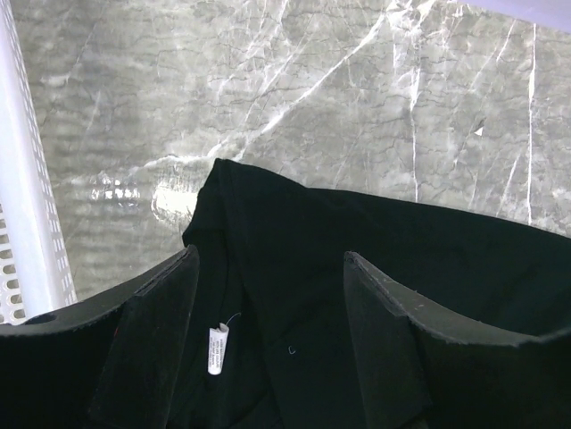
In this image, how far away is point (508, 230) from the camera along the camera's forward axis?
26.7 cm

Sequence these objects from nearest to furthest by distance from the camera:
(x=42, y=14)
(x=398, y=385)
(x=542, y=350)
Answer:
(x=542, y=350), (x=398, y=385), (x=42, y=14)

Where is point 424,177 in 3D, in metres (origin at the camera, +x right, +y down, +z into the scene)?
(0.105, -0.029, 0.261)

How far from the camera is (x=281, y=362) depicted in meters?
0.243

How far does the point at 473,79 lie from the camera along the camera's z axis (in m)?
0.266

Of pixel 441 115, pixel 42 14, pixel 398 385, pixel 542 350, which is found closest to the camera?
pixel 542 350

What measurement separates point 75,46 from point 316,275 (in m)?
0.219

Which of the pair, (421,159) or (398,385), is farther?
(421,159)

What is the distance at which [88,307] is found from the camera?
3.32 inches

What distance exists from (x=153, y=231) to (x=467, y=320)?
0.201m

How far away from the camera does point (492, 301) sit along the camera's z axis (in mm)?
267

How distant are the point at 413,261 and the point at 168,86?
8.31 inches

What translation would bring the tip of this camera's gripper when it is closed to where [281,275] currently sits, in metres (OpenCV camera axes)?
(0.004, 0.022, 0.090)

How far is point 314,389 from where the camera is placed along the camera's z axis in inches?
9.75

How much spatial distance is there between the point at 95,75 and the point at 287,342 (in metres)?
0.220

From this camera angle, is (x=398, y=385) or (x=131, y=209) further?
(x=131, y=209)

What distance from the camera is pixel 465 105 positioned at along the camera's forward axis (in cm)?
26.5

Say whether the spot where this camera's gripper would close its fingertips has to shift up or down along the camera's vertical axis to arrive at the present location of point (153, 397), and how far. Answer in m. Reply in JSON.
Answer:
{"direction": "down", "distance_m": 0.035}

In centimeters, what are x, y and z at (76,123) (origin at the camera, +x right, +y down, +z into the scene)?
(-13.5, -6.0, 22.4)

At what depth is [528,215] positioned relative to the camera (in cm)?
27.5

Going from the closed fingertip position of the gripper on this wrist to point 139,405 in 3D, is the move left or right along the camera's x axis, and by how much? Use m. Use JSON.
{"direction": "left", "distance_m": 0.032}

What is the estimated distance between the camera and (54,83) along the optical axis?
0.728 ft

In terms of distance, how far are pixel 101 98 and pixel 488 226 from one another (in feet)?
0.953

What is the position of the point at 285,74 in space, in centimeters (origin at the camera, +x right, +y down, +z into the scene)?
(0.1, -9.9, 24.4)

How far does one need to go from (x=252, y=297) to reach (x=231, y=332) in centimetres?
2.7

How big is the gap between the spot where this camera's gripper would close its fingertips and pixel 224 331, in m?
0.104

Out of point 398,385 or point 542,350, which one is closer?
point 542,350
